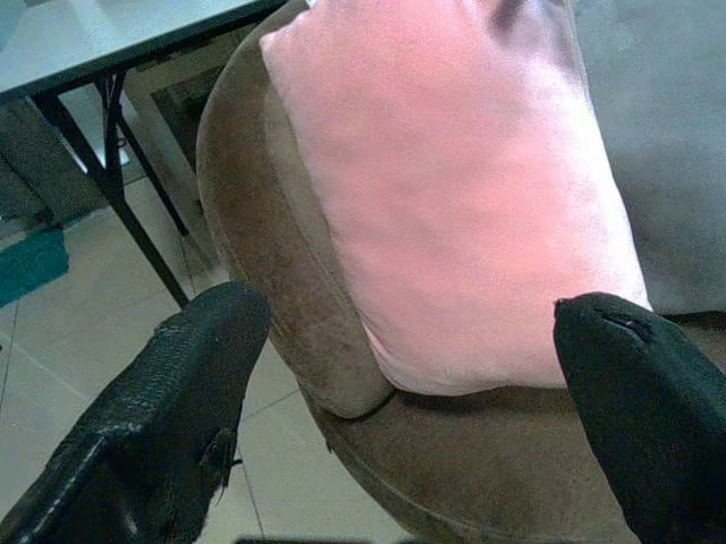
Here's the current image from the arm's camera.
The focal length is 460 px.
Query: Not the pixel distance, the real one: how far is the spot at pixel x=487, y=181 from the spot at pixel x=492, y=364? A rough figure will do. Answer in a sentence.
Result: The 3D distance between the spot at pixel x=487, y=181 and the spot at pixel x=492, y=364 comes to 150 mm.
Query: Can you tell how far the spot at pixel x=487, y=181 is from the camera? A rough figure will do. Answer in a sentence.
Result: Measured from the camera, the spot at pixel x=487, y=181 is 324 mm away.
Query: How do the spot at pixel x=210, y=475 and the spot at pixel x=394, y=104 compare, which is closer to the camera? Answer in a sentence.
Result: Between the spot at pixel x=394, y=104 and the spot at pixel x=210, y=475, the nearer to the camera turns out to be the spot at pixel x=210, y=475.
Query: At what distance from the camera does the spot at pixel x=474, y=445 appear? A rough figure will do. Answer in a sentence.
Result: The depth of the spot at pixel x=474, y=445 is 495 mm.
